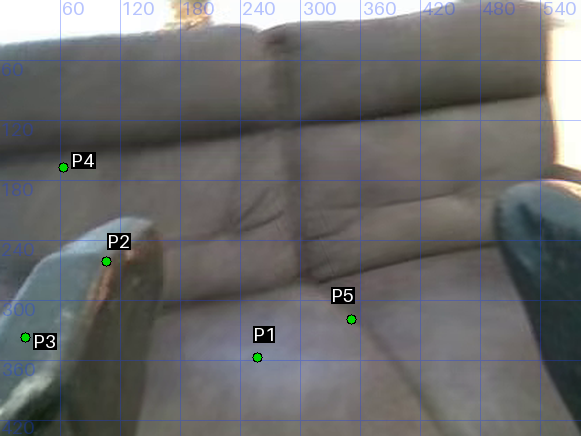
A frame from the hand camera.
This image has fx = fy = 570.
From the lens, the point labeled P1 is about 84 centimetres away.
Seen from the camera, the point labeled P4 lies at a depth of 97 centimetres.
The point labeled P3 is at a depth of 6 centimetres.
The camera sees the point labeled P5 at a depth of 95 centimetres.
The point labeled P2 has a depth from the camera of 7 centimetres.
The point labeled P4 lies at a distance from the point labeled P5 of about 57 centimetres.
